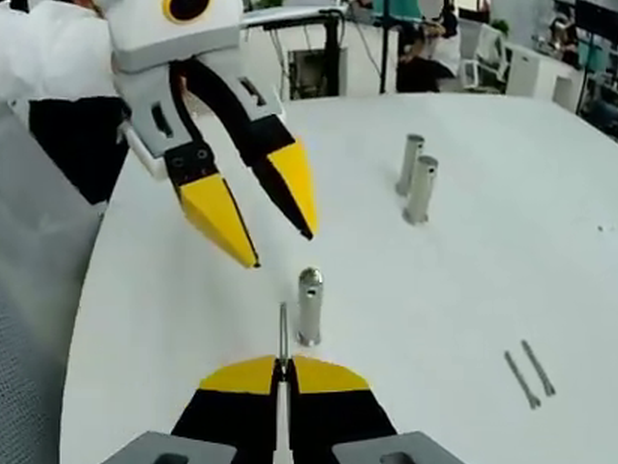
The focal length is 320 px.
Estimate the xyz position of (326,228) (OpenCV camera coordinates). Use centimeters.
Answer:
(1.6, -0.3, 29.2)

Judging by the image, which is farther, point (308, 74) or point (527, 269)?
point (308, 74)

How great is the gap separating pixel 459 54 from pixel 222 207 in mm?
2515

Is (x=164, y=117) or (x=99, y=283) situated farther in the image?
(x=99, y=283)

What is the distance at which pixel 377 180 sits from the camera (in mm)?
356

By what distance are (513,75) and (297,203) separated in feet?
11.325

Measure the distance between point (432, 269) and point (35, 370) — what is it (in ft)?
1.103

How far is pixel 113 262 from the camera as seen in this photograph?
9.97 inches

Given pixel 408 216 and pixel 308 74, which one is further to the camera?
pixel 308 74

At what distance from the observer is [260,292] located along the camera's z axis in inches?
9.33

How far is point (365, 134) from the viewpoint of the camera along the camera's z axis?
45.4 centimetres

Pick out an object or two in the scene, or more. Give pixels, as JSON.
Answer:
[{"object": "thin cotter pin", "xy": [282, 332]}]

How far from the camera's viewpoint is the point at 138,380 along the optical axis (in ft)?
0.565

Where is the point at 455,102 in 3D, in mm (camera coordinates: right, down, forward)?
(328, -273, 603)

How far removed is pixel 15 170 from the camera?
0.203 meters

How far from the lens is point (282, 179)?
157mm

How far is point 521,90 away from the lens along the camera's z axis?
240.7cm

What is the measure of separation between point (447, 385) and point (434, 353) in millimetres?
25
